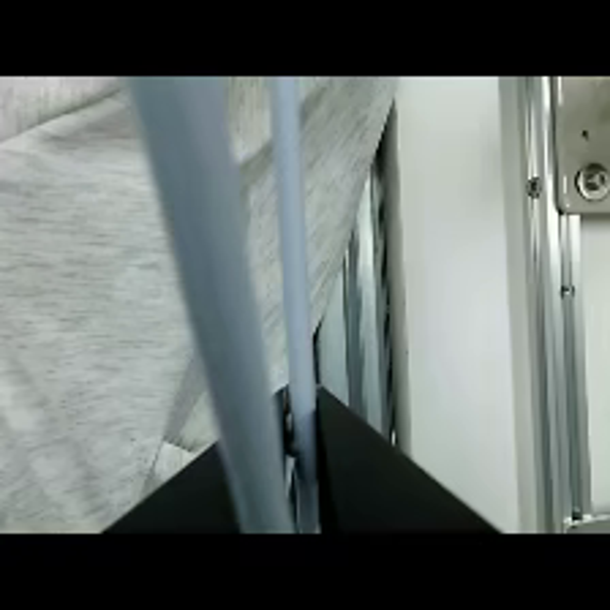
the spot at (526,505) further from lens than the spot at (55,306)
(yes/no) yes
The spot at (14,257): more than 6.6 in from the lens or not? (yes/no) yes
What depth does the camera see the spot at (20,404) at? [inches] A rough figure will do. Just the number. 10
